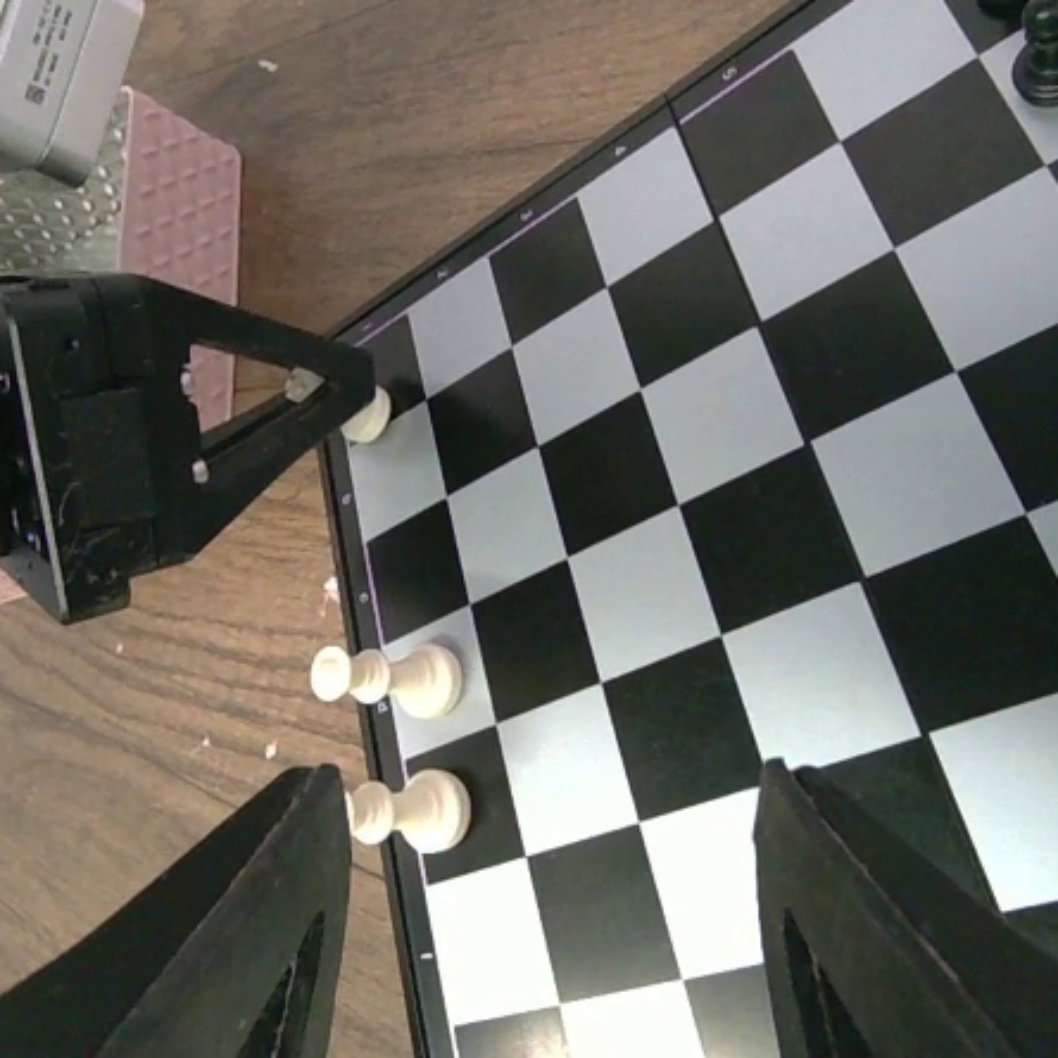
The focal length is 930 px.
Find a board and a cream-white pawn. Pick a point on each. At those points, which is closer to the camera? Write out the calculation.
Board: at (838, 450), depth ≈ 19.4 cm
Cream-white pawn: at (431, 809), depth ≈ 22.1 cm
Comparison: 19.4 < 22.1
Closer: board
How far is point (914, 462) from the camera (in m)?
0.185
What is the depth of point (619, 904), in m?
0.200
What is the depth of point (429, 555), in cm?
25.4
